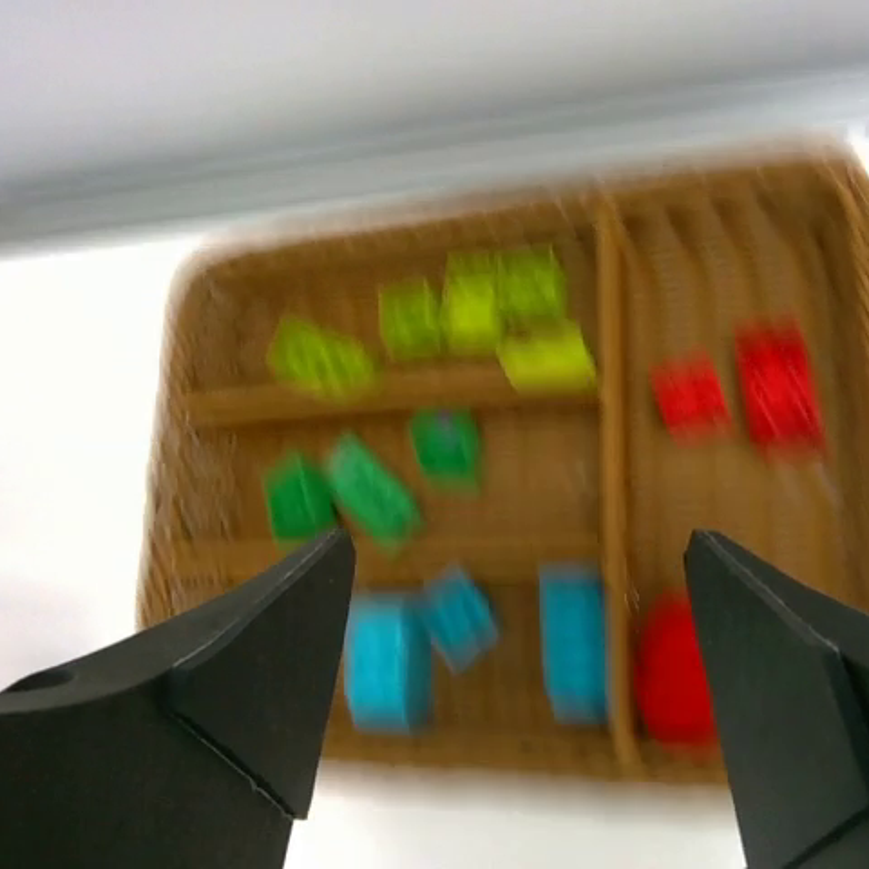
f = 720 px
Does the red lego at (781, 406) measure wider than 2 centimeters across?
Answer: yes
What depth would a depth sensor at the camera report for the red lego at (781, 406)? Reply in plain English.
Answer: It's about 34.5 centimeters away.
Measure the straight-line distance from the green lego at (297, 496) to the red lego at (781, 406). Reply in plain English.
Answer: 27.1 centimeters or so.
